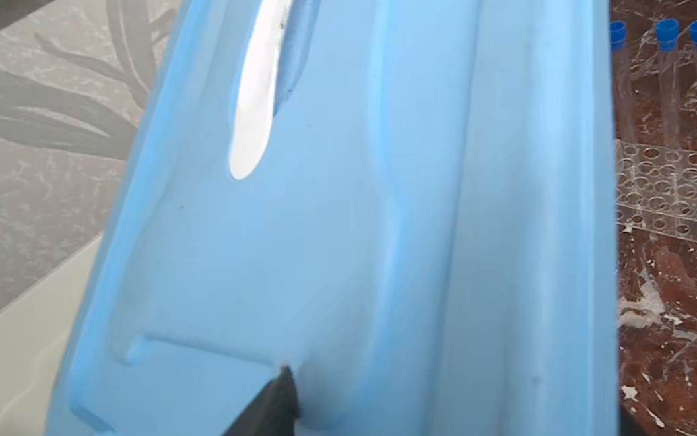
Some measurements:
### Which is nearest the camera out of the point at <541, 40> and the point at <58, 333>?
the point at <541, 40>

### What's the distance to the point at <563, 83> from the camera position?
around 0.071 m

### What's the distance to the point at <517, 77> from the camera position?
around 0.076 m

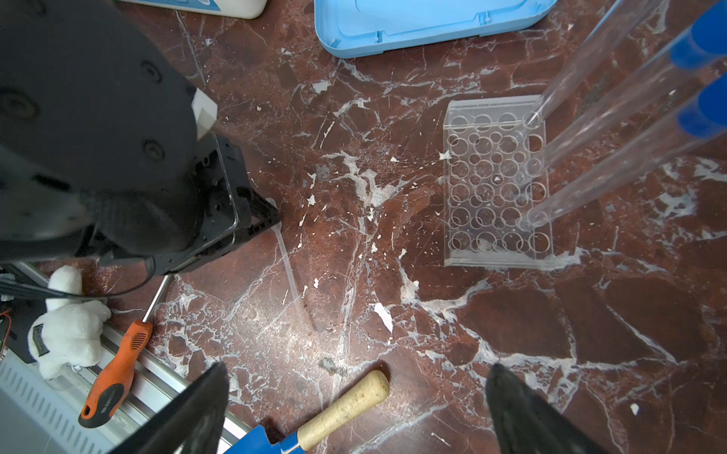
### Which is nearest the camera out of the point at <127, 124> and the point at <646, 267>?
the point at <127, 124>

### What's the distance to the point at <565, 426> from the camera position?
around 0.064 m

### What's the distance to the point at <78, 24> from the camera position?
around 0.073 m

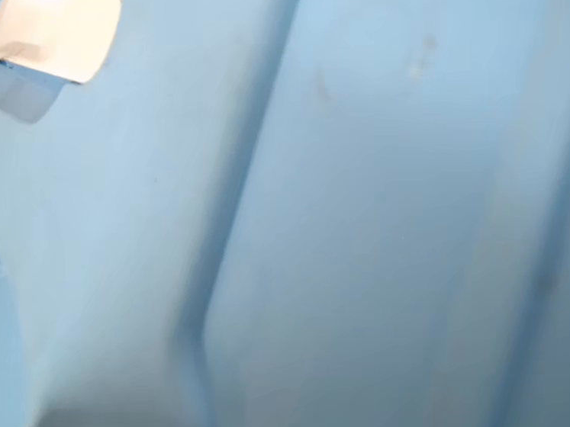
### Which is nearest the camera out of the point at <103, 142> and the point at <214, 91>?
the point at <214, 91>

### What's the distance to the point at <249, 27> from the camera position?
around 0.078 m

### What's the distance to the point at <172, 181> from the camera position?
around 0.088 m

